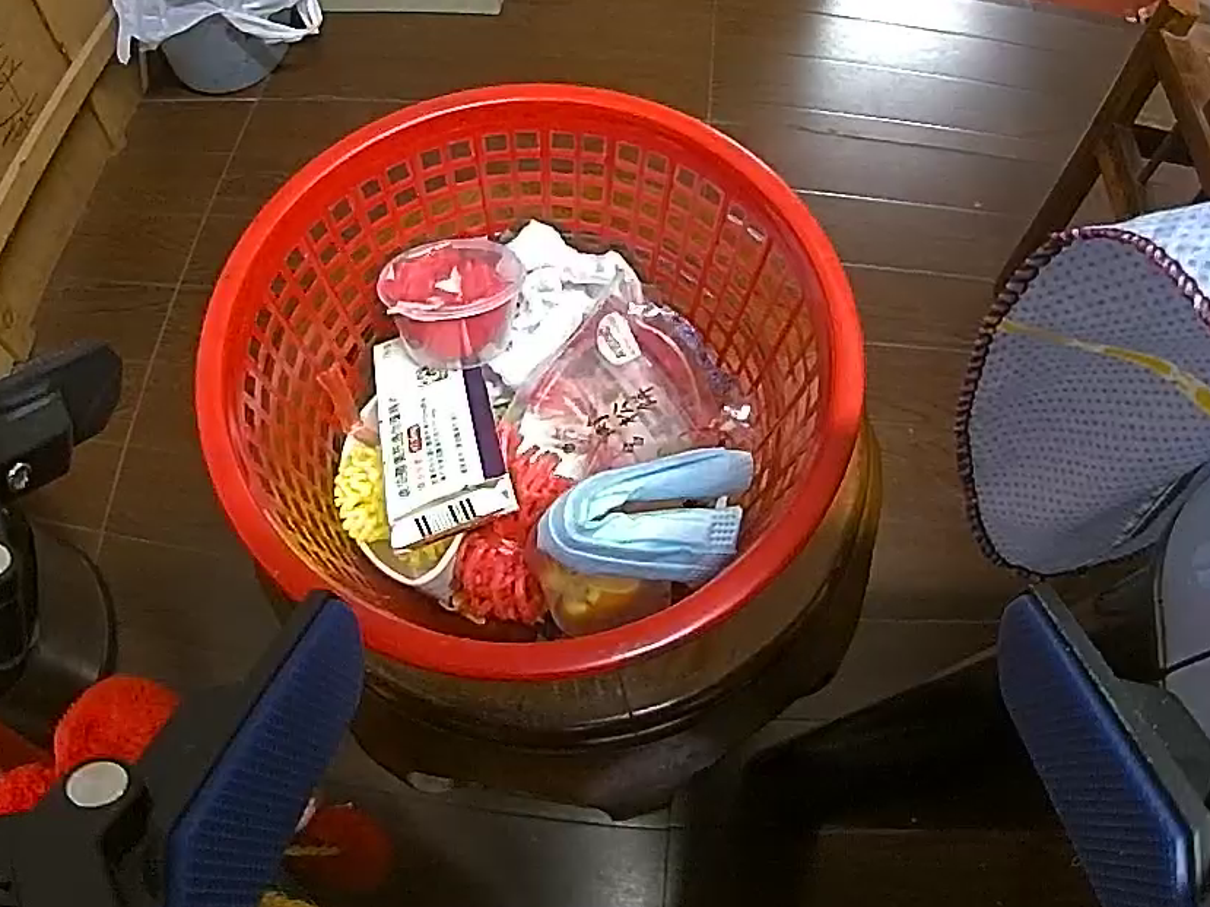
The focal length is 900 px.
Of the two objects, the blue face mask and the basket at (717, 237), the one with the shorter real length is the blue face mask.
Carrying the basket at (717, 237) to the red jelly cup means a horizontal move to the left in the frame.
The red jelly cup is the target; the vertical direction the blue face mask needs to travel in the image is up.
